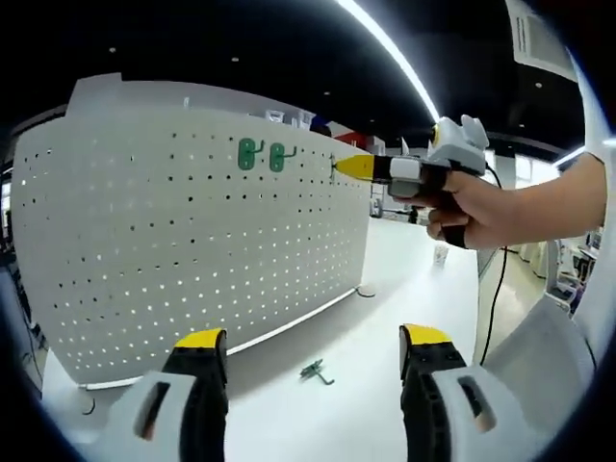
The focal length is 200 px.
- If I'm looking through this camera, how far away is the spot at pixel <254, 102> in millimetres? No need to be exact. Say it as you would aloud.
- Two thousand five hundred fifty-nine millimetres
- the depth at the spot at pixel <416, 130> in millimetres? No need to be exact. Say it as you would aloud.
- Four thousand one hundred thirty millimetres
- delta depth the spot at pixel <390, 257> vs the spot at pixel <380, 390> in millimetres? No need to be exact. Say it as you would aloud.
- Six hundred eighteen millimetres
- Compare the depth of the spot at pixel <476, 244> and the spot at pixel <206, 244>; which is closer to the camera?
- The spot at pixel <476, 244>
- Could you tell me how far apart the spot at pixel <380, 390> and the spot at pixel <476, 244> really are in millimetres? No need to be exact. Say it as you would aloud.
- Two hundred forty-one millimetres
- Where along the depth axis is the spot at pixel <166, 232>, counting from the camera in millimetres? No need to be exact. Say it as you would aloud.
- One hundred ninety-six millimetres
